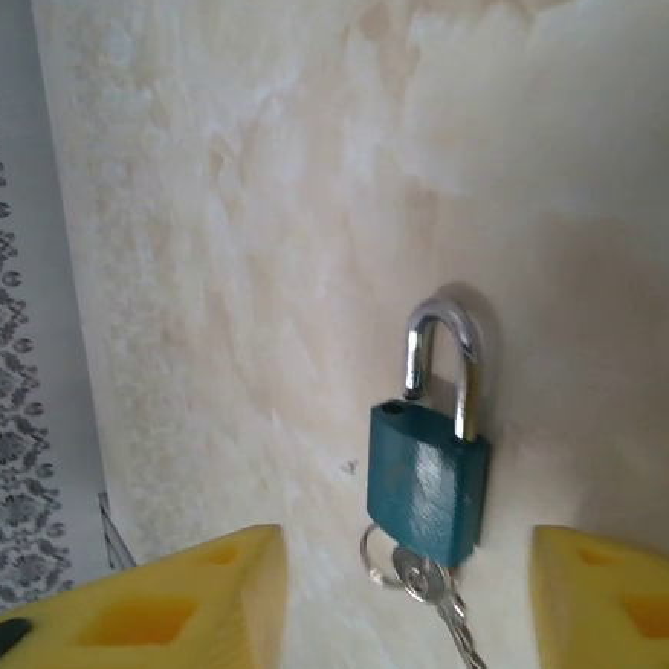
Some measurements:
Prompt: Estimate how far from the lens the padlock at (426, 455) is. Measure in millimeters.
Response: About 108 millimeters from the camera.

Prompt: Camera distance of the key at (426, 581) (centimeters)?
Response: The key at (426, 581) sits about 13.1 centimeters away.

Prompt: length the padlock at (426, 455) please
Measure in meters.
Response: 0.049 meters.

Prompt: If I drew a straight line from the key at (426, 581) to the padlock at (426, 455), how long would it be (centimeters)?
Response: About 3.9 centimeters.

